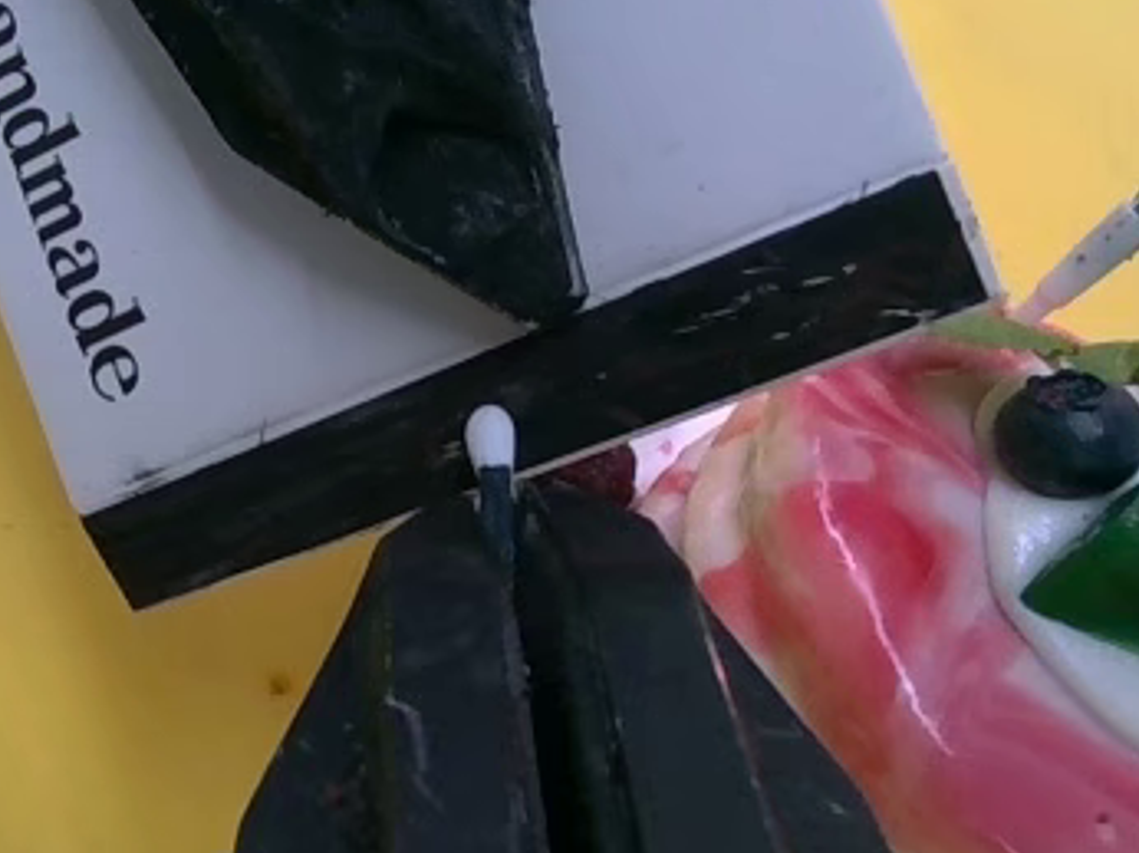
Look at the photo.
Answer: to be horizontally centred in the photo, the matchbox moves right.
For the black strip to get to the matchbox, it must be dragged across the image to the left.
Relative to the matchbox, the match is on the right in the image.
